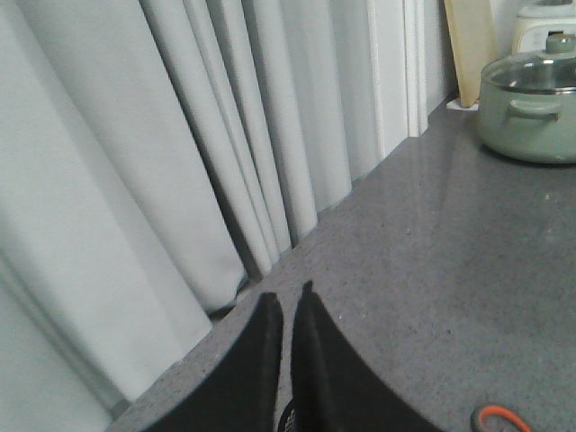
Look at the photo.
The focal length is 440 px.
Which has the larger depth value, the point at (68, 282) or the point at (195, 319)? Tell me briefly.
The point at (195, 319).
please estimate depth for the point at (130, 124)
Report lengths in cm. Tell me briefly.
Close to 46.2cm.
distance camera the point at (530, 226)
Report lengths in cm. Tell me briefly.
The camera is 61.3cm from the point at (530, 226).
